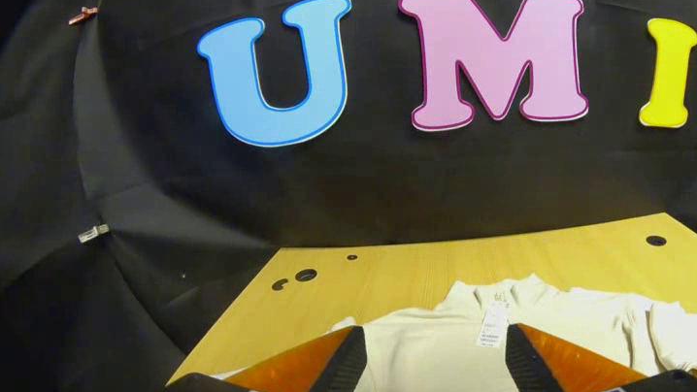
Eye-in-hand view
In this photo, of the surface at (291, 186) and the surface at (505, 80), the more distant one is the surface at (291, 186).
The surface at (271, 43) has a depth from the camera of 0.54 meters.
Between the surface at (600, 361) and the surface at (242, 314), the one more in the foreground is the surface at (600, 361).
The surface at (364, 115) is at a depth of 0.58 meters.
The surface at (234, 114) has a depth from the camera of 0.62 meters.
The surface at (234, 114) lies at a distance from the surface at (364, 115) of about 0.28 meters.
